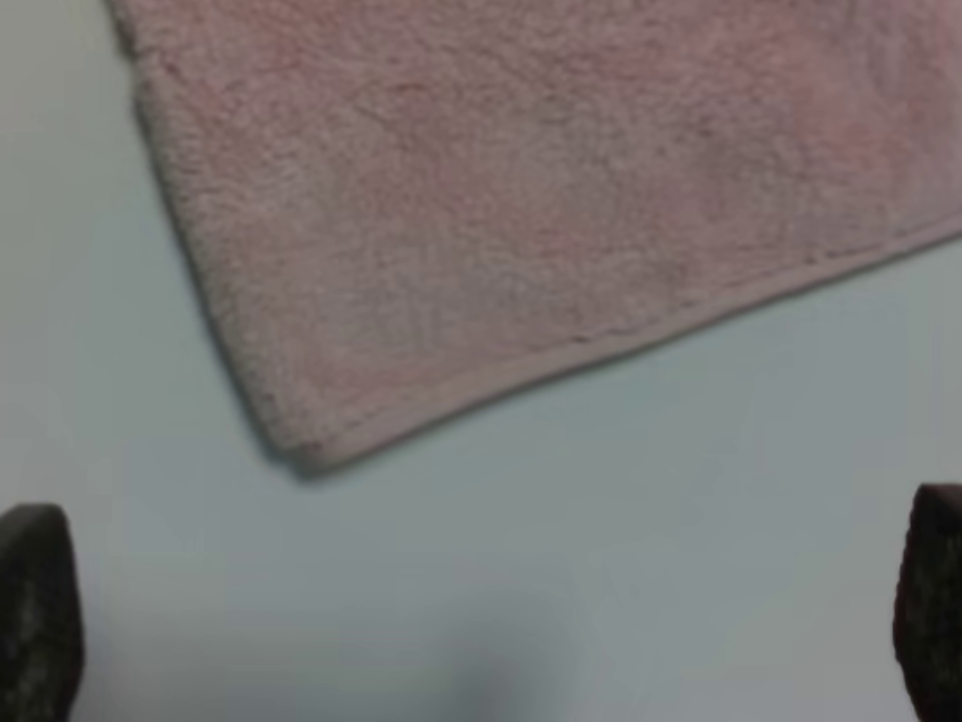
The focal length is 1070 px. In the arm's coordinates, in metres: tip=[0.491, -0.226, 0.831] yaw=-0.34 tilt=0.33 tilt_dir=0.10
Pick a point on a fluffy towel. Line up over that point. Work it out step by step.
Fluffy towel: pixel (497, 128)
Going straight down, the gripper lands at: (340, 368)
Gap right in the image: about 0.032 m
Gap up in the image: about 0.042 m
Image right, in the arm's axes = (cos(yaw), sin(yaw)) = (cos(-0.34), sin(-0.34)) = (0.943, -0.333)
Image up, in the arm's axes = (-sin(yaw), cos(yaw)) = (0.333, 0.943)
Move = gap right * image right + gap up * image up = 0.032 * (0.943, -0.333) + 0.042 * (0.333, 0.943) = (0.044, 0.029) m
New position = tip + move = (0.491, -0.226) + (0.044, 0.029) = (0.535, -0.197) m
Distance to move = sqrt(0.044^2 + 0.029^2) = 0.053 m
Already lined up (within 0.02 m)? 0.053 >= 0.02, so no
